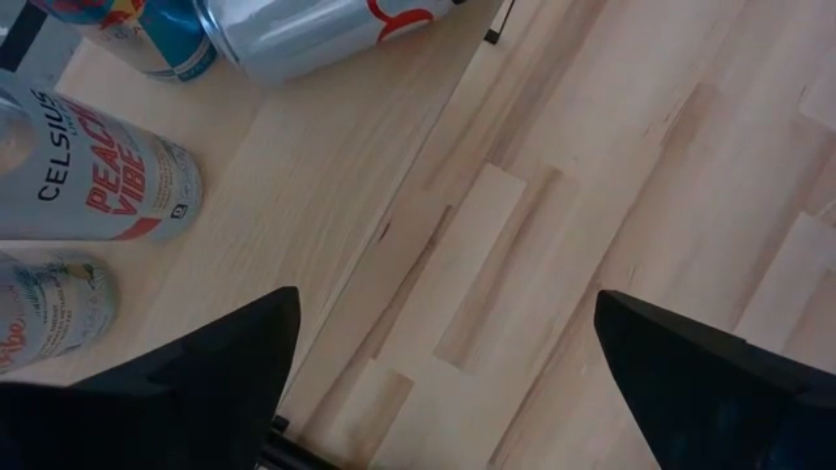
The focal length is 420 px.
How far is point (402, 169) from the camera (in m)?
0.236
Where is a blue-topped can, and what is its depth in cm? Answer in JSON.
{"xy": [149, 30], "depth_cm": 18.8}
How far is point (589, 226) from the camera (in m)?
0.385
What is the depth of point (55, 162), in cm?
13.4
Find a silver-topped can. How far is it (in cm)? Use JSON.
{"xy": [282, 37], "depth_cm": 18.8}
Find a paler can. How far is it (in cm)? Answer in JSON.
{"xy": [56, 282], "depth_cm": 18.9}
